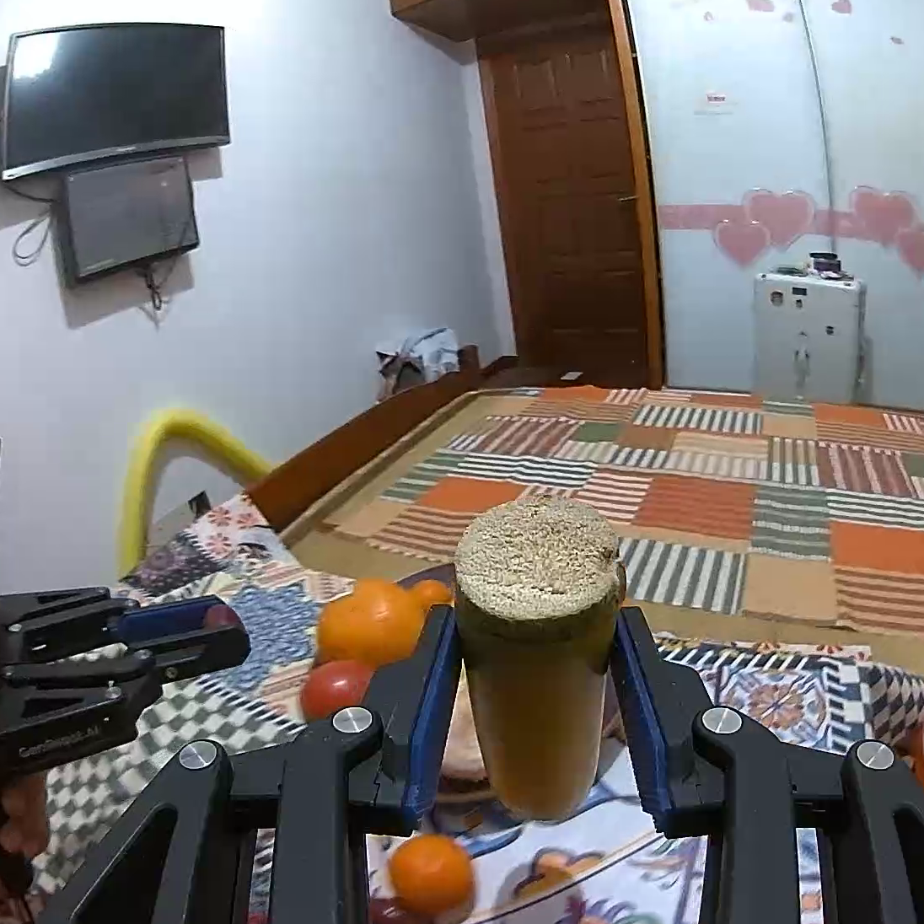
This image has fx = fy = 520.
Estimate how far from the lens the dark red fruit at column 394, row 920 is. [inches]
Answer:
~6.1 inches.
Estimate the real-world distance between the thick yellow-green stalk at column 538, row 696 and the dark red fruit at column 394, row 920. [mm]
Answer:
~150 millimetres.
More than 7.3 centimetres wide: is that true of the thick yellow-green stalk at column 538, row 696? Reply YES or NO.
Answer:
NO.
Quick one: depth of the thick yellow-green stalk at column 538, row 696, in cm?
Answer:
~10.6 centimetres.
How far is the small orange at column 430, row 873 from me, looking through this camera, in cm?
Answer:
~16.4 centimetres.
